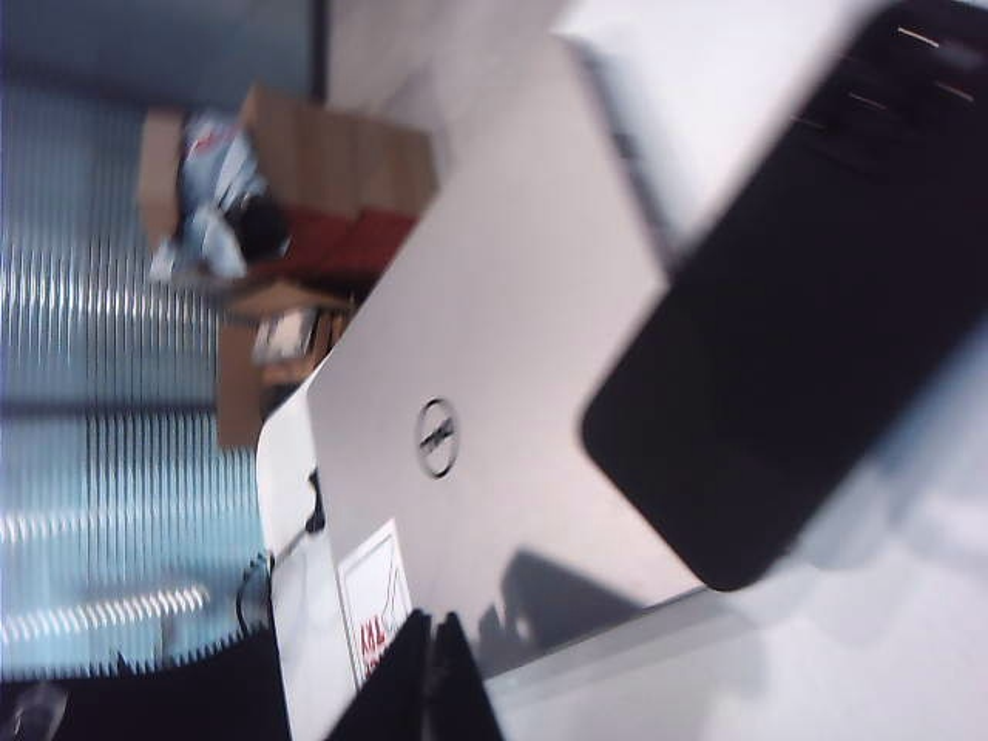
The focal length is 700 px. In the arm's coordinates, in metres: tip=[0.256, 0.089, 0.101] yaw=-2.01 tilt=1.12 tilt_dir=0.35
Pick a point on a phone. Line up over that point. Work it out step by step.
Phone: at (835, 284)
Spot straight below the gripper: (960, 570)
Offset right in the image ≈ -0.017 m
Offset up in the image ≈ 0.075 m
Image right, in the arm's axes = (cos(yaw), sin(yaw)) = (cos(-2.01), sin(-2.01)) = (-0.425, -0.905)
Image up, in the arm's axes = (-sin(yaw), cos(yaw)) = (0.905, -0.425)
Move = offset right * image right + offset up * image up = -0.017 * (-0.425, -0.905) + 0.075 * (0.905, -0.425) = (0.075, -0.016) m
New position = tip + move = (0.256, 0.089) + (0.075, -0.016) = (0.331, 0.073) m
Distance to move = sqrt(0.075^2 + (-0.016)^2) = 0.077 m
Lined up before the move (within 0.02 m)? 0.077 >= 0.02, so no
